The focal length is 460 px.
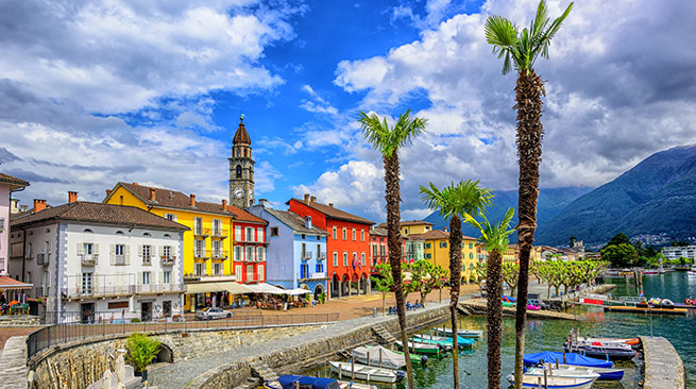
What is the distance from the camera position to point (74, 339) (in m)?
24.6

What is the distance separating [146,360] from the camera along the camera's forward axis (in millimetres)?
26811

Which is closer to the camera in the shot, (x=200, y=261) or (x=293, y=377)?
(x=293, y=377)

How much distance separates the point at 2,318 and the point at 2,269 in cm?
613

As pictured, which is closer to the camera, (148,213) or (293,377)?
(293,377)

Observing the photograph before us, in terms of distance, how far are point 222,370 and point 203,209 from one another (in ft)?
86.2

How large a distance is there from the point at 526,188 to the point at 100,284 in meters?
35.8

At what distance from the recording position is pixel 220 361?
29.0 meters

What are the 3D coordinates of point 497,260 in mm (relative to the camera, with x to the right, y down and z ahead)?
(4621, 2054, 14318)

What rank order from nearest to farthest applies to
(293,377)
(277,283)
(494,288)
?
1. (494,288)
2. (293,377)
3. (277,283)

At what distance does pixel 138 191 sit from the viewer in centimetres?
4770

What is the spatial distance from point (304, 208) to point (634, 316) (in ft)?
146

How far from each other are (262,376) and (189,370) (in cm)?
431

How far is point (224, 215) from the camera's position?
51.3 meters

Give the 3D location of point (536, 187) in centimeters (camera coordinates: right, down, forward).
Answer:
(451, -16, 1114)

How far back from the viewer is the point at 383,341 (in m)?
40.0

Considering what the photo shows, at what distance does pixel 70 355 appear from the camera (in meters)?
22.9

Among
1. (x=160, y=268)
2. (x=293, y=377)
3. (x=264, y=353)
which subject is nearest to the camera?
(x=293, y=377)

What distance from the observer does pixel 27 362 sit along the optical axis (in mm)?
17106

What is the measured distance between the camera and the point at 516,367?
1201 centimetres

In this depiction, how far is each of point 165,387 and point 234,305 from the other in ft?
84.4

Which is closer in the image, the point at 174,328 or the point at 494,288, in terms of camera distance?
the point at 494,288

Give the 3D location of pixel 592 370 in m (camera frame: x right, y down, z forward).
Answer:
(15.05, 10.84, 28.59)
